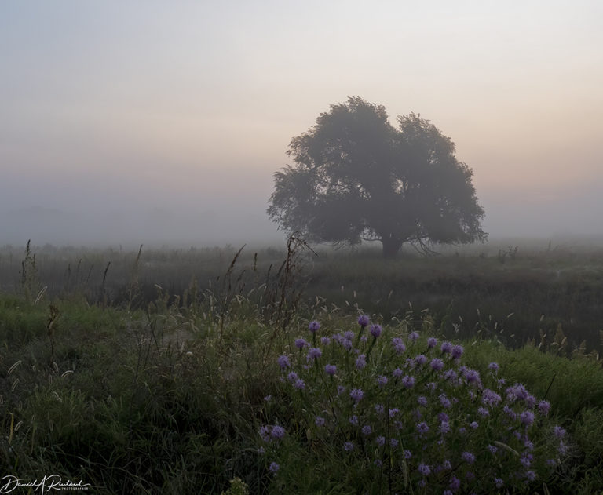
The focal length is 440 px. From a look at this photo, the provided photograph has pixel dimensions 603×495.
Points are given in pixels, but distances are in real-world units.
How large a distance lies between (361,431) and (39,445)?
2.12 m

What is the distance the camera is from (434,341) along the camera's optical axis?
2920 mm

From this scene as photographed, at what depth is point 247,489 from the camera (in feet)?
8.34

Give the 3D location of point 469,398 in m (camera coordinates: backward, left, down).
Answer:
(-2.72, -1.03, 0.93)

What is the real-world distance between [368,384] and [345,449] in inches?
20.5

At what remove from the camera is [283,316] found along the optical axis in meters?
4.77

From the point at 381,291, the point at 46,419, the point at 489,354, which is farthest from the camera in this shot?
the point at 381,291

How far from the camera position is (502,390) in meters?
3.43

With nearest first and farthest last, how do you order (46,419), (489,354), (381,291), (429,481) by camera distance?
(429,481), (46,419), (489,354), (381,291)

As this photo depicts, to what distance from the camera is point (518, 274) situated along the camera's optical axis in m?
15.6

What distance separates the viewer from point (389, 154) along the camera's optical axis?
24.0m

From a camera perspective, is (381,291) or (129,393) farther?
(381,291)

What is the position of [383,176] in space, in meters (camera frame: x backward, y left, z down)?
(-23.92, -4.45, -3.83)

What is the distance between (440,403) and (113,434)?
210cm

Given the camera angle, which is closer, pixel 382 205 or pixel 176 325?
pixel 176 325

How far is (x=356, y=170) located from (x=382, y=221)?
3.11 metres

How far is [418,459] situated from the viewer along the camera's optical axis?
236 cm

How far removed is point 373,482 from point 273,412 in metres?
1.21

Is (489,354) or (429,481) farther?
(489,354)

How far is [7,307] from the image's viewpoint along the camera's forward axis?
21.8ft

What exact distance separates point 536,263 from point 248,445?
18.4 m

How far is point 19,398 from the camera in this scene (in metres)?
3.40

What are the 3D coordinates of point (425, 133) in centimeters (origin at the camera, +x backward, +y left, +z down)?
(-2447, -685, -631)
